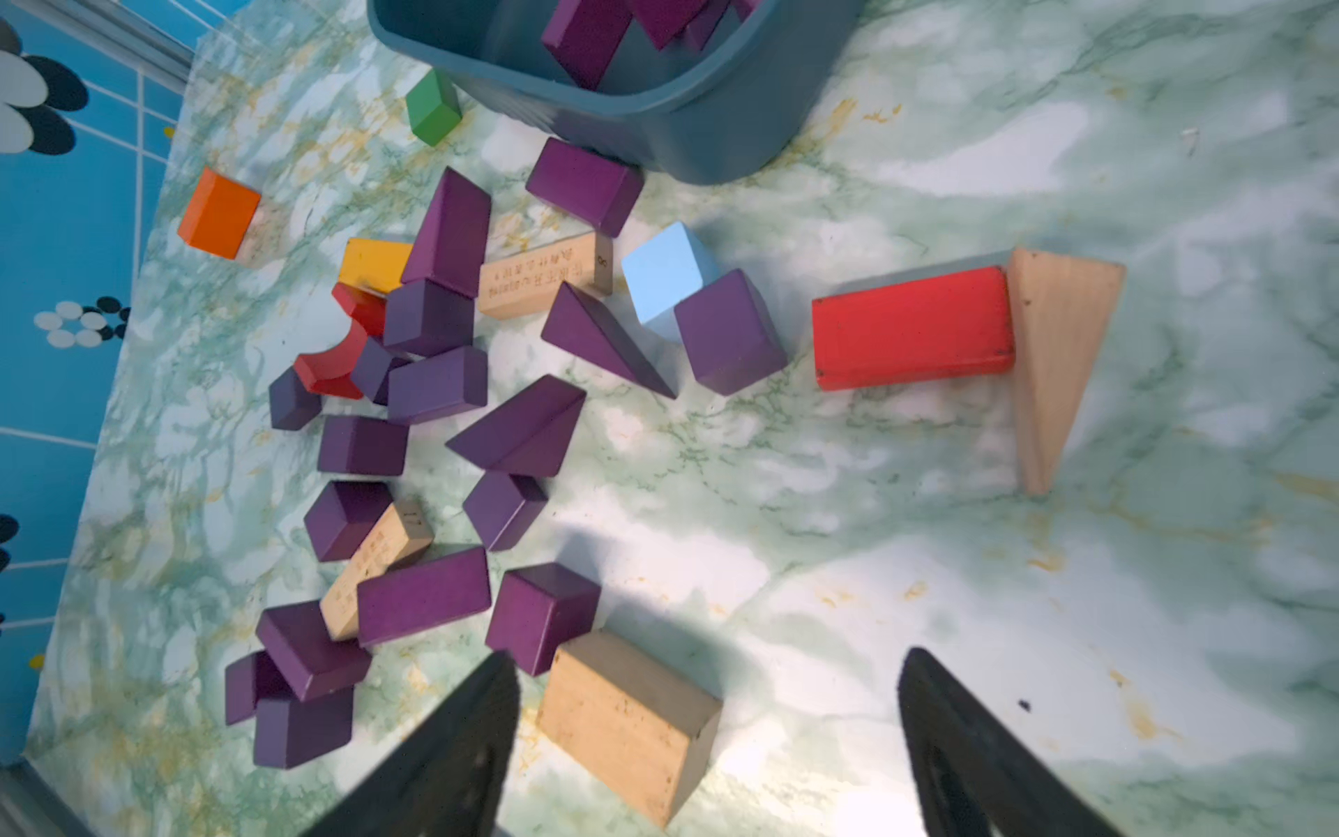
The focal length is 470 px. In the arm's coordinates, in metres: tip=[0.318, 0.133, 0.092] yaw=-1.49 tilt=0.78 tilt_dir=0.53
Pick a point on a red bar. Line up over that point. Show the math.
Red bar: at (927, 329)
Where the gripper would land: (788, 609)
Error right in the image ≈ 0.053 m
Error up in the image ≈ 0.086 m
Image right, in the arm's axes = (cos(yaw), sin(yaw)) = (cos(-1.49), sin(-1.49)) = (0.081, -0.997)
Image up, in the arm's axes = (-sin(yaw), cos(yaw)) = (0.997, 0.081)
Move = error right × image right + error up × image up = 0.053 × (0.081, -0.997) + 0.086 × (0.997, 0.081) = (0.090, -0.046) m
Goal = tip + move = (0.318, 0.133) + (0.090, -0.046) = (0.408, 0.087) m
Length of the move = √(0.090² + (-0.046)²) = 0.101 m
Lined up already (within 0.02 m)? 0.101 ≥ 0.02, so no
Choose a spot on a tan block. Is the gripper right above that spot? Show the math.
Tan block: at (630, 719)
Where the gripper would land: (788, 609)
Error right in the image ≈ -0.048 m
Error up in the image ≈ -0.032 m
Image right, in the arm's axes = (cos(yaw), sin(yaw)) = (cos(-1.49), sin(-1.49)) = (0.081, -0.997)
Image up, in the arm's axes = (-sin(yaw), cos(yaw)) = (0.997, 0.081)
Move = error right × image right + error up × image up = -0.048 × (0.081, -0.997) + (-0.032) × (0.997, 0.081) = (-0.036, 0.045) m
Goal = tip + move = (0.318, 0.133) + (-0.036, 0.045) = (0.282, 0.178) m
Length of the move = √((-0.036)² + 0.045²) = 0.058 m
Lined up (within 0.02 m)? 0.058 ≥ 0.02, so no
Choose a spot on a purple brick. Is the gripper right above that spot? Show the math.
Purple brick: at (593, 187)
Where the gripper would land: (788, 609)
Error right in the image ≈ -0.081 m
Error up in the image ≈ 0.173 m
Image right, in the arm's axes = (cos(yaw), sin(yaw)) = (cos(-1.49), sin(-1.49)) = (0.081, -0.997)
Image up, in the arm's axes = (-sin(yaw), cos(yaw)) = (0.997, 0.081)
Move = error right × image right + error up × image up = -0.081 × (0.081, -0.997) + 0.173 × (0.997, 0.081) = (0.166, 0.095) m
Goal = tip + move = (0.318, 0.133) + (0.166, 0.095) = (0.484, 0.228) m
Length of the move = √(0.166² + 0.095²) = 0.191 m
Lined up (within 0.02 m)? 0.191 ≥ 0.02, so no
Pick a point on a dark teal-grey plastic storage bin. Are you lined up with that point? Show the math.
Dark teal-grey plastic storage bin: at (690, 114)
Where the gripper would land: (788, 609)
Error right in the image ≈ -0.014 m
Error up in the image ≈ 0.152 m
Image right, in the arm's axes = (cos(yaw), sin(yaw)) = (cos(-1.49), sin(-1.49)) = (0.081, -0.997)
Image up, in the arm's axes = (-sin(yaw), cos(yaw)) = (0.997, 0.081)
Move = error right × image right + error up × image up = -0.014 × (0.081, -0.997) + 0.152 × (0.997, 0.081) = (0.150, 0.026) m
Goal = tip + move = (0.318, 0.133) + (0.150, 0.026) = (0.468, 0.159) m
Length of the move = √(0.150² + 0.026²) = 0.152 m
Lined up (within 0.02 m)? 0.152 ≥ 0.02, so no
